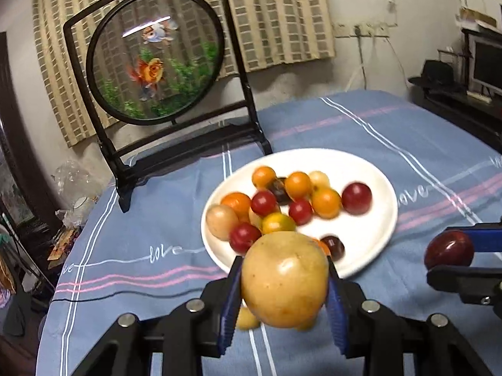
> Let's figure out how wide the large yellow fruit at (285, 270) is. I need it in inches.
That'd be about 1.5in.
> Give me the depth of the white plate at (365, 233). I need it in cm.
Close to 26.8cm.
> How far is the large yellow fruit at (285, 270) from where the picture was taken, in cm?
About 9.2cm from the camera.
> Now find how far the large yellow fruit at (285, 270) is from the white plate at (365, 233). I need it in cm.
Roughly 20.3cm.
